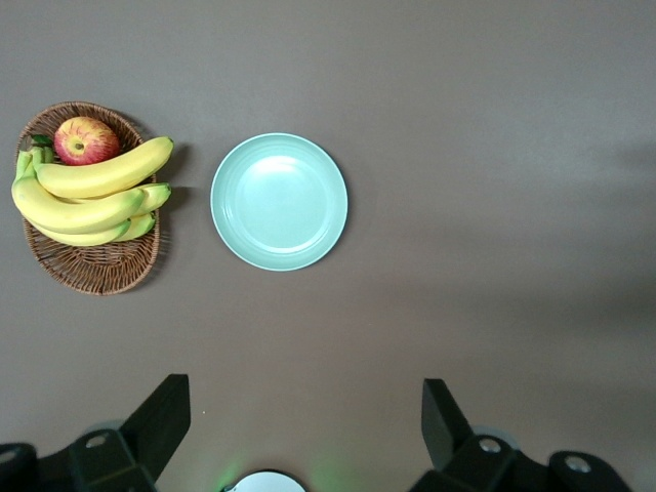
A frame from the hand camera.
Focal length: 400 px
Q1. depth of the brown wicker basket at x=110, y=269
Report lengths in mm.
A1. 619 millimeters

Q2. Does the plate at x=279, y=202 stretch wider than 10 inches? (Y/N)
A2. N

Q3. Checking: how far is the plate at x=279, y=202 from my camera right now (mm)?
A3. 593 millimeters

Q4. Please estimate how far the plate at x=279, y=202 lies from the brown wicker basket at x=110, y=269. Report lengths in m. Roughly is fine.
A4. 0.29 meters

